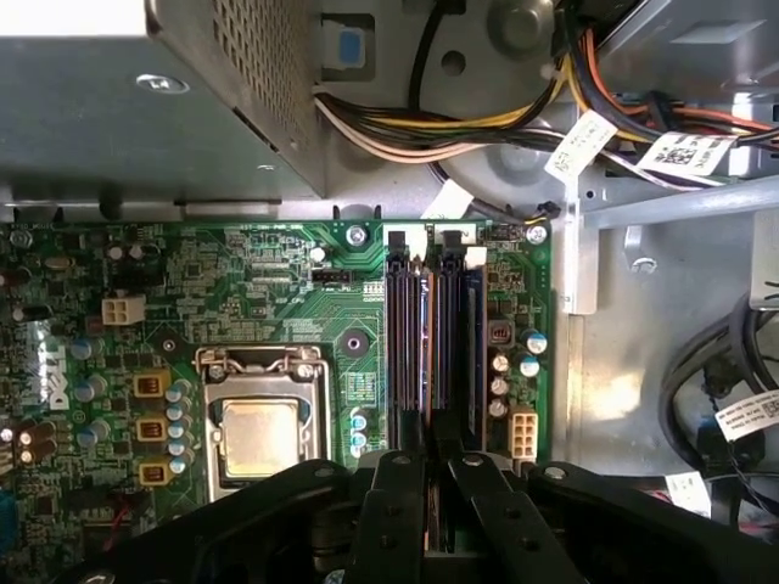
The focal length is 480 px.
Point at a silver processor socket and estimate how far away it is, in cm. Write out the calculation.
Position in the image: (265, 413)
Opposite edges: (205, 424), (329, 413)
Size in pixels = sqrt((329 - 205)^2 + (424 - 413)^2) = 124 px
True size: about 5.0 cm
Depth = focal length * true size / size in pixels = 480 * 5.0 / 124 = 19.4 cm
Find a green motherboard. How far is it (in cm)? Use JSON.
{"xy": [185, 359], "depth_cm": 19.5}
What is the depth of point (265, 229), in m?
0.191
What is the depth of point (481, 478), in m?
0.111
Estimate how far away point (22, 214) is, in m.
0.191
